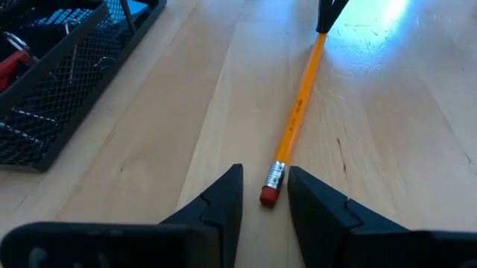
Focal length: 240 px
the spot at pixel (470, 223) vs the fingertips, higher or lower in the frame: lower
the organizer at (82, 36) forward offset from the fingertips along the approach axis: 5.6 cm
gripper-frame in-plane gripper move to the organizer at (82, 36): left 10.4 cm, up 6.3 cm
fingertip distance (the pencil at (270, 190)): 1.7 cm
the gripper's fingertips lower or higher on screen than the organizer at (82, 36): lower
